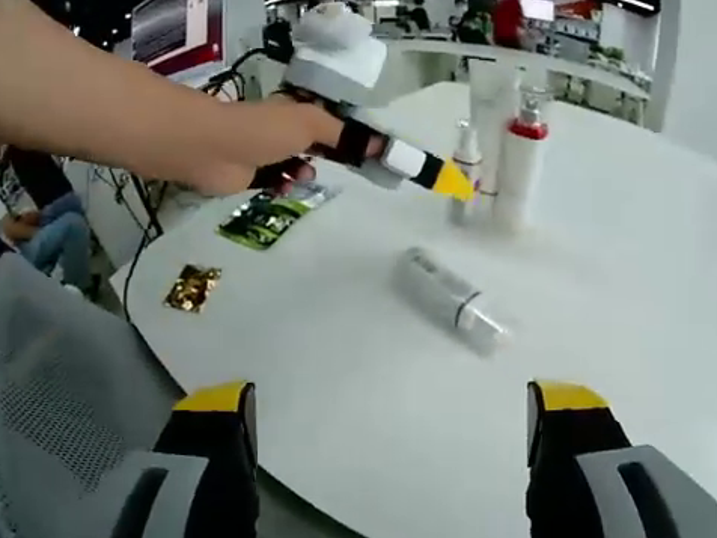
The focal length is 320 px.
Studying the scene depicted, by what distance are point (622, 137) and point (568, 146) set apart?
0.28 metres

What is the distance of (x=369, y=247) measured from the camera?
344 millimetres

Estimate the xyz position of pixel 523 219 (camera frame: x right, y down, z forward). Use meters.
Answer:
(0.187, -0.055, 0.325)

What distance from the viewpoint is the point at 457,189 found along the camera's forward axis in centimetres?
25.3

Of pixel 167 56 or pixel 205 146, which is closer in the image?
pixel 205 146

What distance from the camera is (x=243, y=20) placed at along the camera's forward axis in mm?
3142

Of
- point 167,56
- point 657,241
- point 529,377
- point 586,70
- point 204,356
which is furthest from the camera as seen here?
point 586,70

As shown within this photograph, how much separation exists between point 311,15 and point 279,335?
0.835ft

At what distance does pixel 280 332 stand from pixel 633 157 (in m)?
0.77

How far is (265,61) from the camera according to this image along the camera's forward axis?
9.910ft

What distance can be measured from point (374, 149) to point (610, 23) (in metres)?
6.31

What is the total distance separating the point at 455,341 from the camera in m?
0.25

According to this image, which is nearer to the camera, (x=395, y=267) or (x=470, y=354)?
(x=470, y=354)

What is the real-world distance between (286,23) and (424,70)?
167.9cm

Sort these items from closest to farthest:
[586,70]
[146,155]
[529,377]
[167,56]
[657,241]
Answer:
[146,155] < [529,377] < [657,241] < [167,56] < [586,70]

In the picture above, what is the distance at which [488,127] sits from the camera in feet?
0.93

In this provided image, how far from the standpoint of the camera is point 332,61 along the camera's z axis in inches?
7.01

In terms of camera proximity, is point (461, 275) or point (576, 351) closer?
point (576, 351)

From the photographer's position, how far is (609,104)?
2908 mm

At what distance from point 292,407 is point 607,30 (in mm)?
6370

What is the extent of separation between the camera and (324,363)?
0.812ft

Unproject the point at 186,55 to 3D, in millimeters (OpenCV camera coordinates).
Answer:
(-355, -406, 454)

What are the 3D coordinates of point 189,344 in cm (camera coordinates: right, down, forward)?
(-16.4, 7.4, 27.0)
